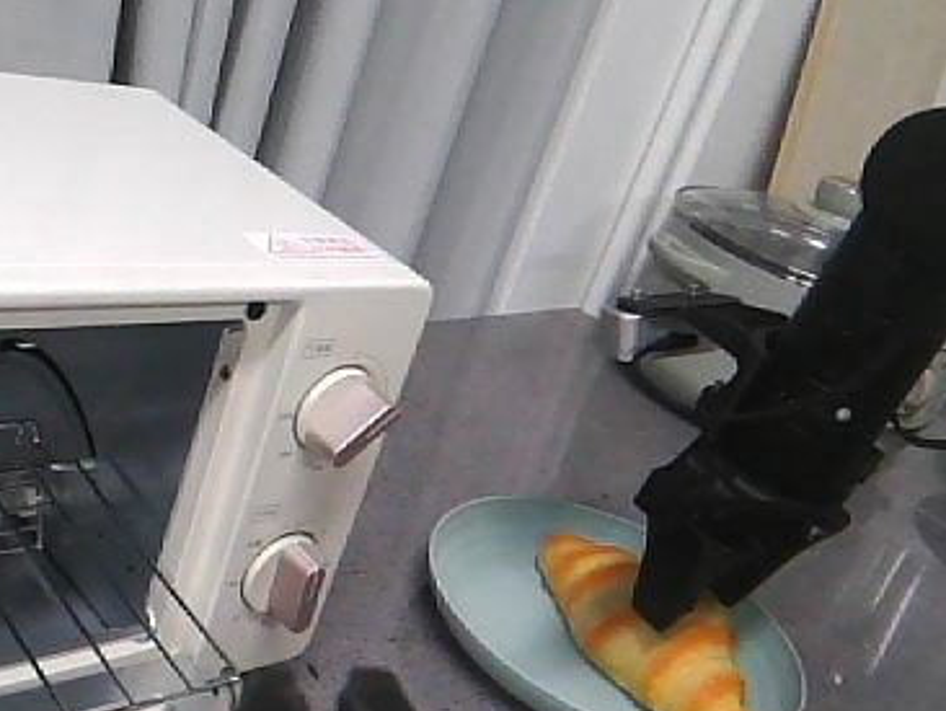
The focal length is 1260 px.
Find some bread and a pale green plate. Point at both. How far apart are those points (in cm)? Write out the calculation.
Bread: pixel (683, 673), depth ≈ 58.7 cm
Pale green plate: pixel (500, 608), depth ≈ 62.6 cm
Difference in the image plane ≈ 8.2 cm
Depth difference = 62.6 − 58.7 = 3.9 cm
Total distance = √(difference in the image plane² + depth difference²) = √(8.2² + 3.9²) = 9.1 cm
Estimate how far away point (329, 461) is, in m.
0.451
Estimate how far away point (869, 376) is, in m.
0.510
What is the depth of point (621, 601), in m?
0.623
